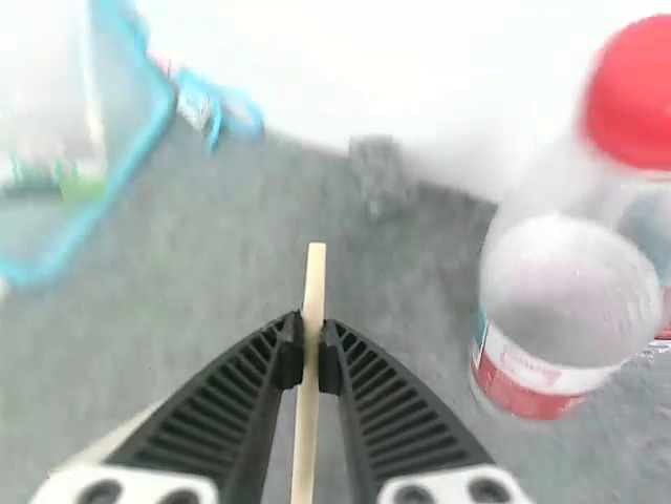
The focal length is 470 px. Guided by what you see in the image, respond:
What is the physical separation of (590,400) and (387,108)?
8.79 inches

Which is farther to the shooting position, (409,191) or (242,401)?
(409,191)

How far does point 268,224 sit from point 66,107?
18.4 cm

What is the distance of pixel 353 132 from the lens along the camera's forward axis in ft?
1.21

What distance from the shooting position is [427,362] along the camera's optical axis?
0.995ft

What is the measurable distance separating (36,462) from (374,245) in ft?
0.91

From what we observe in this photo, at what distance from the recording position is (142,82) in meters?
0.42

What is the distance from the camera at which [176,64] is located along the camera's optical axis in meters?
0.41

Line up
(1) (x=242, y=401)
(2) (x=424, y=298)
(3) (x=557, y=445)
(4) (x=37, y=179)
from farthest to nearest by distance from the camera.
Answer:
(4) (x=37, y=179) > (2) (x=424, y=298) > (3) (x=557, y=445) > (1) (x=242, y=401)

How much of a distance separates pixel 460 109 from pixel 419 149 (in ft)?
0.17

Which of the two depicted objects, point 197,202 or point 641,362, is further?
point 197,202

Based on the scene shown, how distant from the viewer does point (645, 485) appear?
0.25 metres

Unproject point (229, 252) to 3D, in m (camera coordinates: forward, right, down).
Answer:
(0.379, -0.094, 0.000)

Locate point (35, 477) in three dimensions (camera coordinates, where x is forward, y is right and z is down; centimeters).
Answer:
(31.5, -20.9, 15.1)

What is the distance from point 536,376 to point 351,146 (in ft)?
0.77

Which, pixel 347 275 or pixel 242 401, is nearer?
pixel 242 401

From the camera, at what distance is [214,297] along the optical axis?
14.18 inches

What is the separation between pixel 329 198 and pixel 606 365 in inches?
9.85

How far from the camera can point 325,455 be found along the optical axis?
0.942 feet

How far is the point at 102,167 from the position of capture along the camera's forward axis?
1.364 feet

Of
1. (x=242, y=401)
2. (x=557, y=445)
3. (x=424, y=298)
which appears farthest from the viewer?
(x=424, y=298)

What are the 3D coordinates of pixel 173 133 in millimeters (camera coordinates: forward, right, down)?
(462, -169, -115)

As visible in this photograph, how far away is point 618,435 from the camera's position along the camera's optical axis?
26.1 centimetres
